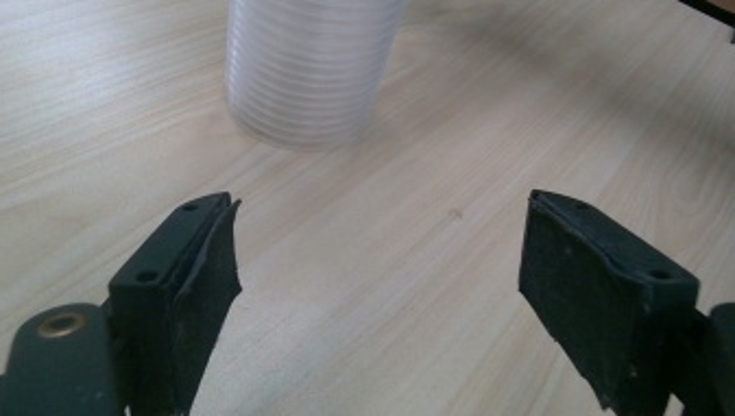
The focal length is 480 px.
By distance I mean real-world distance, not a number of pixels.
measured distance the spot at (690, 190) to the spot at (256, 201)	23.4 cm
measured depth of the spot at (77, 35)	22.4 cm
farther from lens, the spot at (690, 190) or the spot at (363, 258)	the spot at (690, 190)
